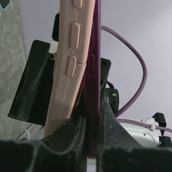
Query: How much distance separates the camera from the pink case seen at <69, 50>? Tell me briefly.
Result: Close to 9.2 cm.
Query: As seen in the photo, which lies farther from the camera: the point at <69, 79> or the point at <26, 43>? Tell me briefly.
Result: I'd go with the point at <26, 43>.
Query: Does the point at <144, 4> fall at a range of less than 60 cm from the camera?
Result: no
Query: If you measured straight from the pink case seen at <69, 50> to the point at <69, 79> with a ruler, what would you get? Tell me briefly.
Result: About 1.4 cm apart.
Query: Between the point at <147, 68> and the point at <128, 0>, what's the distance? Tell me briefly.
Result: About 26.8 cm apart.
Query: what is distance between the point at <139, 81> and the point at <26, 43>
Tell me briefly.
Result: That's roughly 45.2 cm.
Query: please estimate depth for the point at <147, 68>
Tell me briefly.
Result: Looks like 80.1 cm.
